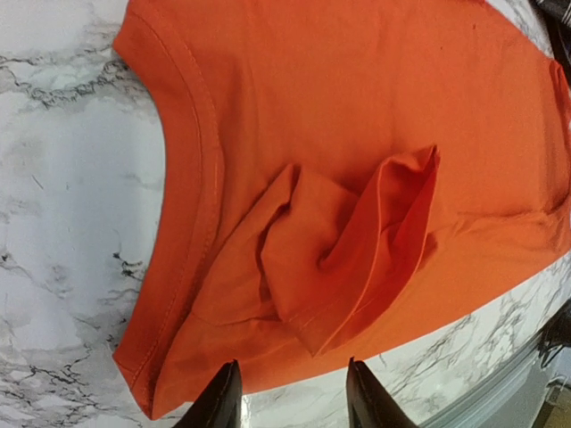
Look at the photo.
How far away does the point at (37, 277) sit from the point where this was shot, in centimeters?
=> 11.3 cm
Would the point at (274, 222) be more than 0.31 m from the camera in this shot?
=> no
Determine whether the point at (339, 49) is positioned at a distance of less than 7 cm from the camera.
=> no
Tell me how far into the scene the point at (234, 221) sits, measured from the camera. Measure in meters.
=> 0.139 m
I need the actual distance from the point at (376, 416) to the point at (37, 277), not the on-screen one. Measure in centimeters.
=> 15.9 cm
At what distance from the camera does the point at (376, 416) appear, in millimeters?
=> 59 mm
